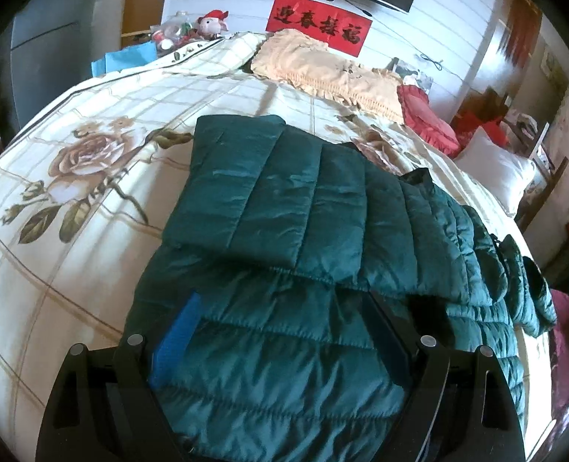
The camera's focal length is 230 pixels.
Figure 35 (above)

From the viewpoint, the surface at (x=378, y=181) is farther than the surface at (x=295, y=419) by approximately 0.120 m.
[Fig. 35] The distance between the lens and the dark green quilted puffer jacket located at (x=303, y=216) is 0.168 m.
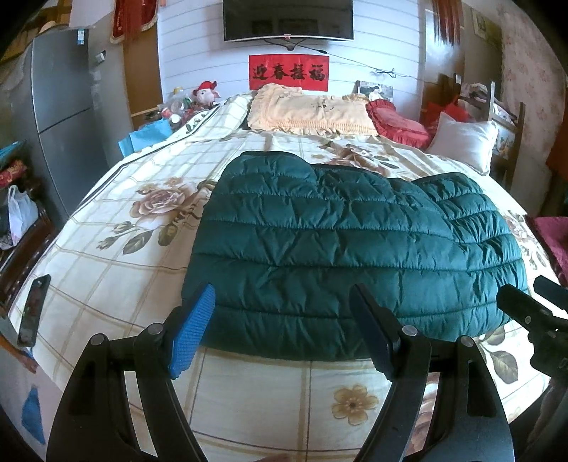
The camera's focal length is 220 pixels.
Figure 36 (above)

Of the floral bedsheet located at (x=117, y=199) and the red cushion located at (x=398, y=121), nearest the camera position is the floral bedsheet.
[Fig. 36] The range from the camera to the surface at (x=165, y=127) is 0.885 m.
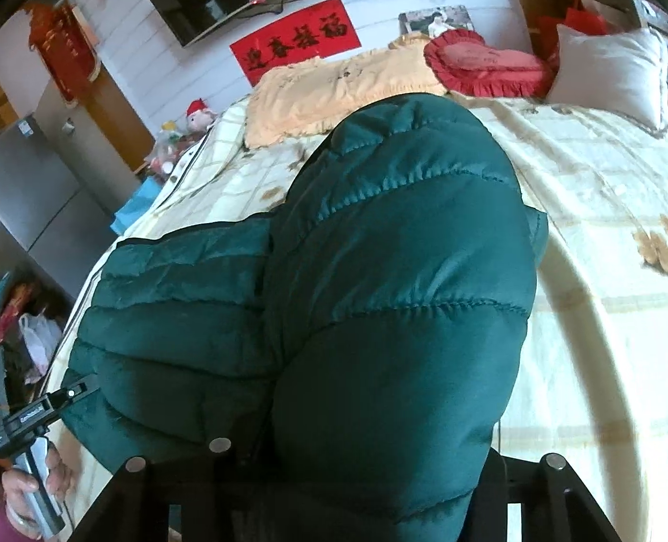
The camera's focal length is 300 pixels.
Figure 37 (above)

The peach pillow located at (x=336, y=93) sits 0.778 m from the camera.
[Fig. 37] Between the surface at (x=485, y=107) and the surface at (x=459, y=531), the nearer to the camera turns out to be the surface at (x=459, y=531).
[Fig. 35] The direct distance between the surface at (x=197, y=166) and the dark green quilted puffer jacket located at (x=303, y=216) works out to 0.096 m.
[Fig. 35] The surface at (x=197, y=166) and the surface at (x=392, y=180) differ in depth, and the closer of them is the surface at (x=197, y=166).
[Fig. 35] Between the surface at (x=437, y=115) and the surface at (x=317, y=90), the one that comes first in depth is the surface at (x=317, y=90).
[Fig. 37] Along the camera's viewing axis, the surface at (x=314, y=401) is 0.077 m out.
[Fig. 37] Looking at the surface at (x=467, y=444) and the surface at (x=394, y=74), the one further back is the surface at (x=394, y=74).
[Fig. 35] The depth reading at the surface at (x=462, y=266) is 0.191 m.
